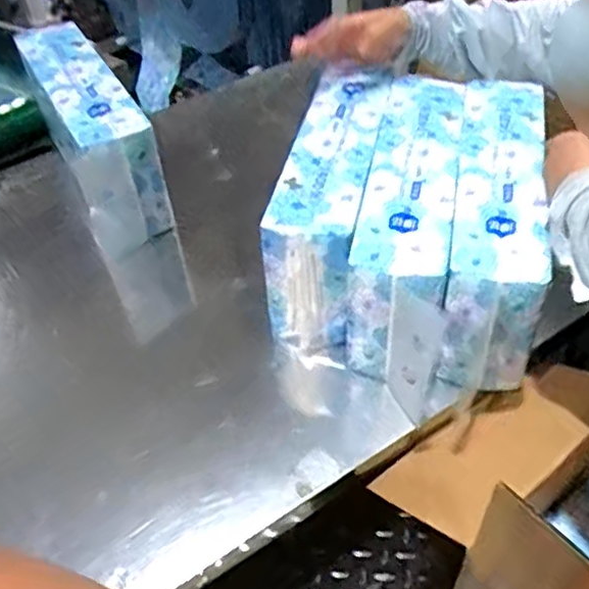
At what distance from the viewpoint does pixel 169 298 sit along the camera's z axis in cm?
97.8

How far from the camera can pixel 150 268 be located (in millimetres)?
902

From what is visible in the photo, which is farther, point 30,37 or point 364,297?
point 30,37

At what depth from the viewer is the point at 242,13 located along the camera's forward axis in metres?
1.86

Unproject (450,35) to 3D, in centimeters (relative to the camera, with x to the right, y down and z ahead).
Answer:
(18.4, -30.5, 77.8)

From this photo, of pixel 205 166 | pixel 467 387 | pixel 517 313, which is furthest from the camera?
pixel 205 166

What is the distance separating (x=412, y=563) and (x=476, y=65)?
63.6cm

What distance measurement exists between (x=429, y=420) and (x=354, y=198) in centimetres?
23.5

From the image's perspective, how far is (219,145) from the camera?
137.7 centimetres

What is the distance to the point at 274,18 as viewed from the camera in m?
1.82

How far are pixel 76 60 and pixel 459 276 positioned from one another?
59.7cm

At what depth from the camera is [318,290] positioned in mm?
670

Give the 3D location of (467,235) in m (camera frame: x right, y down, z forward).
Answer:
(0.158, -0.054, 0.605)

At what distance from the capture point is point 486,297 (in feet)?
1.91

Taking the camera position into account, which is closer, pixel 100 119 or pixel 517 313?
pixel 517 313

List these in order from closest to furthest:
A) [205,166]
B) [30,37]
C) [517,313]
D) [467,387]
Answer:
[517,313]
[467,387]
[30,37]
[205,166]

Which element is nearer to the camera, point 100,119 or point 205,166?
point 100,119

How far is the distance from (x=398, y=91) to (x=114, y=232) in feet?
1.26

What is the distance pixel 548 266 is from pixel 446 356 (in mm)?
132

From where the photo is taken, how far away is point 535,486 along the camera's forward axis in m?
0.59

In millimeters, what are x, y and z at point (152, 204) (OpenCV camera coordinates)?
(-177, -112, 826)

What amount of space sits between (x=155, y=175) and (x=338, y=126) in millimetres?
236

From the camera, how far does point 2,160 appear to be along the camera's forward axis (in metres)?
1.09
